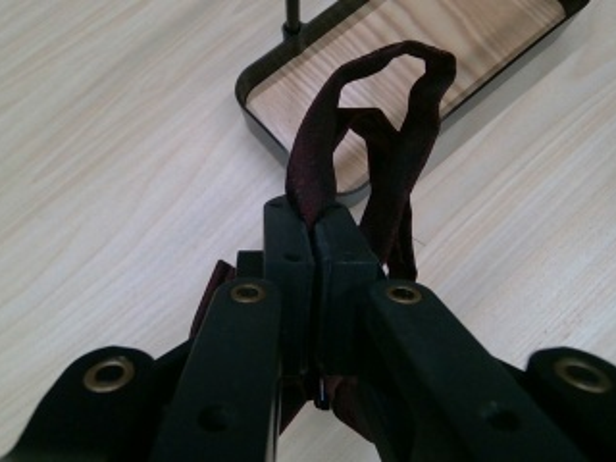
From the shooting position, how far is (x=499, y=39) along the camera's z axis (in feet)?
0.873

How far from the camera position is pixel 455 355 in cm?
6.3

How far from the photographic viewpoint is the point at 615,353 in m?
0.228

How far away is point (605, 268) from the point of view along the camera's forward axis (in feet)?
0.784

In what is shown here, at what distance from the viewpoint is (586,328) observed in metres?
0.231

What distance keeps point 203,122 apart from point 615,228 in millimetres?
248

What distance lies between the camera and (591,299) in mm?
235

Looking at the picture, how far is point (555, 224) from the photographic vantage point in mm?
246

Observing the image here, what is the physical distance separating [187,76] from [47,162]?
109 mm

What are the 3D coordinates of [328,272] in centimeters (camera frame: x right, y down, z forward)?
(0.4, 0.8, 8.6)

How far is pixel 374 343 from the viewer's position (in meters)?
0.076

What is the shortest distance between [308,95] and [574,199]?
0.164 metres

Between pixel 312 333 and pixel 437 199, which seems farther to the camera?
pixel 437 199

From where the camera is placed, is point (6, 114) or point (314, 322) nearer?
point (314, 322)

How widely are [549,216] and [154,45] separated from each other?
274 mm

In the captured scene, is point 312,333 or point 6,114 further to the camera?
point 6,114

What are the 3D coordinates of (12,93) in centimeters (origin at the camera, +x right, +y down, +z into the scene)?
(-20.8, -9.7, 27.4)

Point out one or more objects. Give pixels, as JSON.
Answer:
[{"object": "strap", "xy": [366, 124]}]
